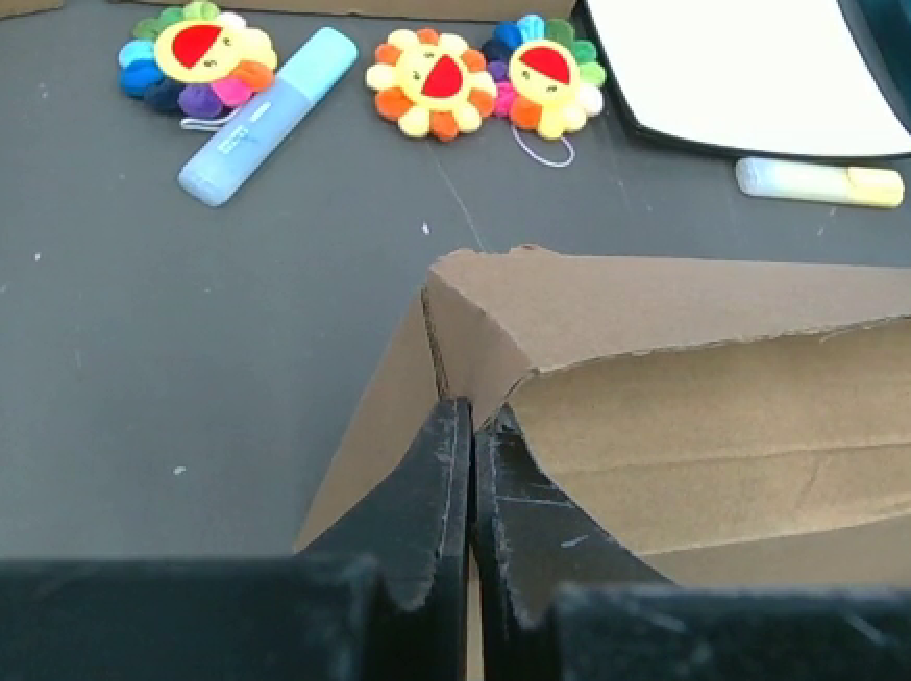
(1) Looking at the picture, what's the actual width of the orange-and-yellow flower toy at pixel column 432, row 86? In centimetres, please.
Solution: 6.5cm
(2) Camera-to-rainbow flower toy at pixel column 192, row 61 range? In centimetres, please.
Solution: 37.4cm
